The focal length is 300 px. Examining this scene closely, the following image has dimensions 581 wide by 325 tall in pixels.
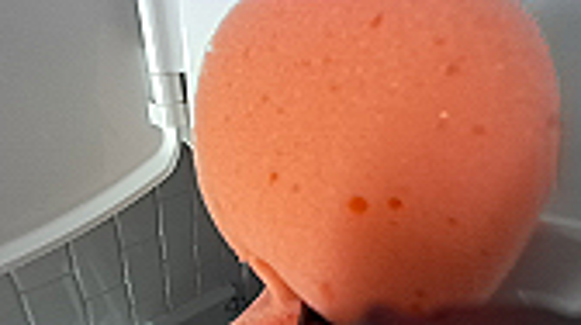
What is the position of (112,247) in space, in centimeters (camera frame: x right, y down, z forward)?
(-32.3, 15.6, 57.2)

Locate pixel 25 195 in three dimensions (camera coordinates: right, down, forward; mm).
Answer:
(-176, 21, 205)

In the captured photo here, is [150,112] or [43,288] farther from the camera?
[43,288]

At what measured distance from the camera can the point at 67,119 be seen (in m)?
0.211

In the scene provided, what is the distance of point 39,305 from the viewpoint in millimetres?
504

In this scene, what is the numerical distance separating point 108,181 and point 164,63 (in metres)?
0.100

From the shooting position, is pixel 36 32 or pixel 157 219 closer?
pixel 36 32

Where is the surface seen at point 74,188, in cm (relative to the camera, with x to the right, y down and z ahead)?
(-15.3, 1.7, 22.1)

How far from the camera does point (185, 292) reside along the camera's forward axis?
779 millimetres

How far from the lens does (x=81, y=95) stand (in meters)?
0.212

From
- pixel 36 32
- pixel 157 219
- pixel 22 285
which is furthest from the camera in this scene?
pixel 157 219

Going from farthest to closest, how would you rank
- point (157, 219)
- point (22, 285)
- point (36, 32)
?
point (157, 219) > point (22, 285) > point (36, 32)

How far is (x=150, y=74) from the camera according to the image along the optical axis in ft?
0.742

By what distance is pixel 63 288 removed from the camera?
52.7cm

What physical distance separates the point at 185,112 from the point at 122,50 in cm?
6.1

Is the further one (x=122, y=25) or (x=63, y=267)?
(x=63, y=267)

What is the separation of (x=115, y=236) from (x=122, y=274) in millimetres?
99

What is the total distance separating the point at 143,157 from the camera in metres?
0.245

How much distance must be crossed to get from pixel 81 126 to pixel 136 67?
0.058 metres

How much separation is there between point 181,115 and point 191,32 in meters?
0.063

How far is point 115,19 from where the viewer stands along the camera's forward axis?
0.211 metres

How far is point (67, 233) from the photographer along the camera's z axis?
0.704ft

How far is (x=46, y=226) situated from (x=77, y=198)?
0.086ft
